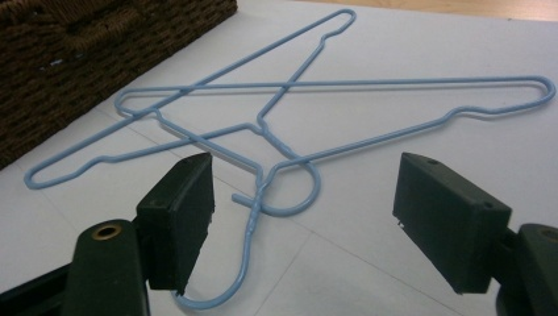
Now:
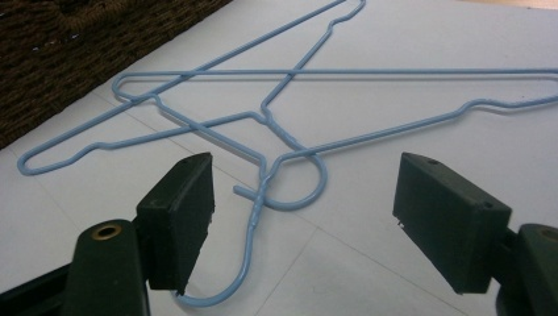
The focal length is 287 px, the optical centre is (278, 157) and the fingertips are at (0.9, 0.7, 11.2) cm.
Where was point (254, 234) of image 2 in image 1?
[252, 239]
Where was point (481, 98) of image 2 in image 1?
[465, 105]
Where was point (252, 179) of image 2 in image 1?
[249, 187]
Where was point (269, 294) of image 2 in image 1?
[266, 296]
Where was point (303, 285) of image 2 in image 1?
[299, 286]
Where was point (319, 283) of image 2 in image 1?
[314, 285]
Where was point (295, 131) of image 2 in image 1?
[290, 140]
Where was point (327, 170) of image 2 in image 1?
[320, 177]
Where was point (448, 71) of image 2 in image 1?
[434, 81]
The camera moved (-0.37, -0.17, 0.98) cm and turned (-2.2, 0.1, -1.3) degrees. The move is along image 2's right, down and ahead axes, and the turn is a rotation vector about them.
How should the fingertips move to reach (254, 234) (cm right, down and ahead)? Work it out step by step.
Match in image 1: (252, 239)
Lens distortion: small
Without the rotation = (252, 239) rotated by (2.2, -0.1, 1.3) degrees = (250, 227)
Disparity in y = 227 - 234 = -7 px, too small to triangulate
Depth by eye: about 17.5 cm
Right of the camera = (x - centre x) * depth / focal length = (254 - 278) * 17.5 / 287 = -1.5 cm
Down from the camera = (y - centre y) * depth / focal length = (234 - 157) * 17.5 / 287 = 4.7 cm
Offset = (right, down, depth) - fingertips = (-1.5, 4.7, 17.5) - (0.9, 0.7, 11.2) = (-2.4, 4.0, 6.3) cm
Would the fingertips close on that exact spot? no
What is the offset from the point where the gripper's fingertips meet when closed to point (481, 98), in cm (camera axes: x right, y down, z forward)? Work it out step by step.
Match in image 1: (465, 105)
Lens distortion: small
Without the rotation = (465, 105) rotated by (2.2, -0.1, 1.3) degrees = (467, 98)
Disparity in x = 467 - 481 = -14 px
Pixels from centre = 467 - 278 = 189 px
Depth = (focal length * move right - pixels from centre * move ahead) / disparity = (287 * (-0.37) - 189 * 0.98) / (-14) = (-106.19 - 185.22) / (-14) = -291.41 / (-14) = 20.8 cm
Right of the camera = (x - centre x) * depth / focal length = (481 - 278) * 20.8 / 287 = 14.7 cm
Down from the camera = (y - centre y) * depth / focal length = (98 - 157) * 20.8 / 287 = -4.3 cm
Offset = (right, down, depth) - fingertips = (14.7, -4.3, 20.8) - (0.9, 0.7, 11.2) = (13.8, -5.0, 9.6) cm
Would the fingertips close on that exact spot? no
